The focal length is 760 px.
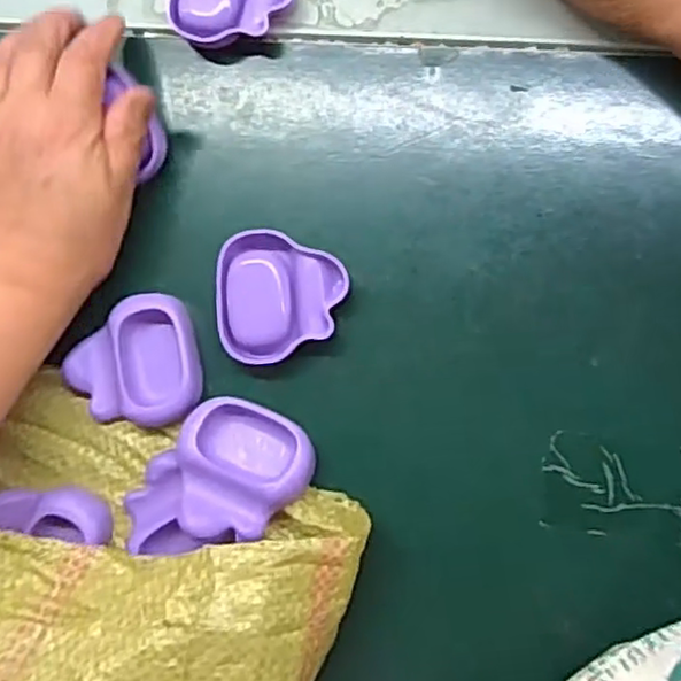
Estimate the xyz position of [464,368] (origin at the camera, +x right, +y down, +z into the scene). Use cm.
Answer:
(6.2, 1.3, 37.3)

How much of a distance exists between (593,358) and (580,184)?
0.286ft

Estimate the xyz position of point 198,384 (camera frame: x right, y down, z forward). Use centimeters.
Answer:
(-6.7, 1.9, 38.9)

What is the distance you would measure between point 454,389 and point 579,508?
81 millimetres

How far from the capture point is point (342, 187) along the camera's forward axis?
1.266 ft

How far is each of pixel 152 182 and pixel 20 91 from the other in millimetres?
70

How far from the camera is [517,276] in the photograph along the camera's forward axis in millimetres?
368

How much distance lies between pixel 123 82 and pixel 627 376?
0.942ft

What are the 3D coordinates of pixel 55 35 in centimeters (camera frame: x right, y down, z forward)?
(-13.7, -14.9, 37.7)

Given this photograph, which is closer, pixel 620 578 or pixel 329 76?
pixel 620 578

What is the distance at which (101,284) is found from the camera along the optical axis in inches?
15.30

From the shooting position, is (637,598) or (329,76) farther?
(329,76)

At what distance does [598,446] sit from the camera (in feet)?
1.177

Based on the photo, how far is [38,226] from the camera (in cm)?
36.0

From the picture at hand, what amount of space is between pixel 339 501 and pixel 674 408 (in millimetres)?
166

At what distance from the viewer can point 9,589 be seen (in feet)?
1.164

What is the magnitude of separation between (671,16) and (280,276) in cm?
22.3

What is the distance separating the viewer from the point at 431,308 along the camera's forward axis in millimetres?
377

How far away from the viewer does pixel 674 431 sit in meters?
0.353

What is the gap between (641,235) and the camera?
357 millimetres
